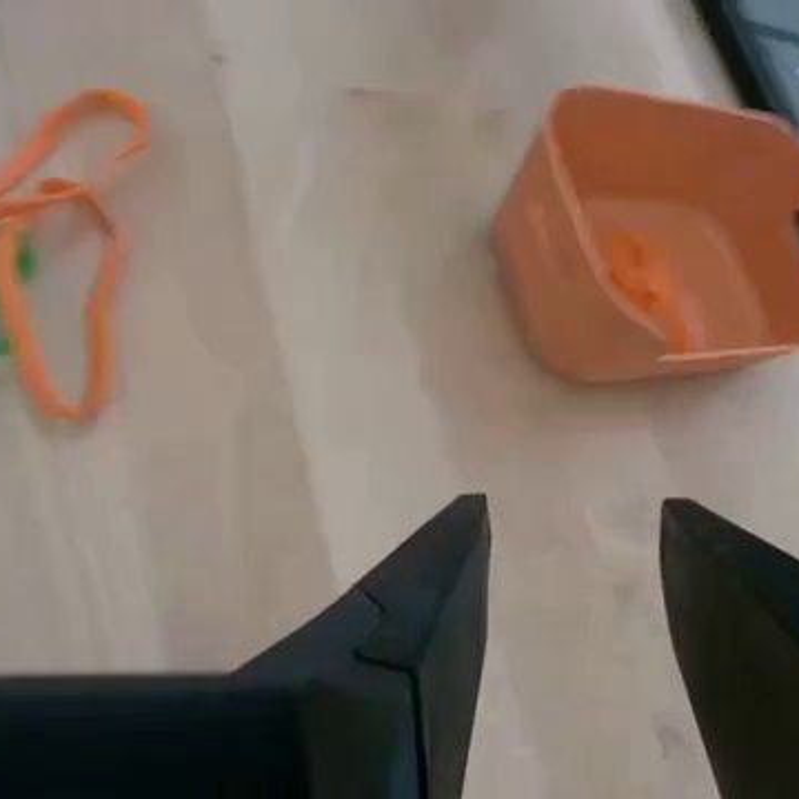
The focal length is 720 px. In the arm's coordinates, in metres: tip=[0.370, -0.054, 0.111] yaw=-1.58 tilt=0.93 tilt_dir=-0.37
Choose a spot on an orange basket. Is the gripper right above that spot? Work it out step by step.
Orange basket: pixel (691, 267)
Where the gripper would land: (368, 645)
Offset right in the picture: about 0.137 m
Offset up in the picture: about 0.180 m
Picture right, in the arm's axes = (cos(yaw), sin(yaw)) = (cos(-1.58), sin(-1.58)) = (-0.009, -1.000)
Picture up, in the arm's axes = (-sin(yaw), cos(yaw)) = (1.000, -0.009)
Move = offset right * picture right + offset up * picture up = 0.137 * (-0.009, -1.000) + 0.180 * (1.000, -0.009) = (0.179, -0.139) m
New position = tip + move = (0.370, -0.054) + (0.179, -0.139) = (0.549, -0.193) m
Length of the move = sqrt(0.179^2 + (-0.139)^2) = 0.227 m
Lined up (within 0.02 m)? 0.227 >= 0.02, so no
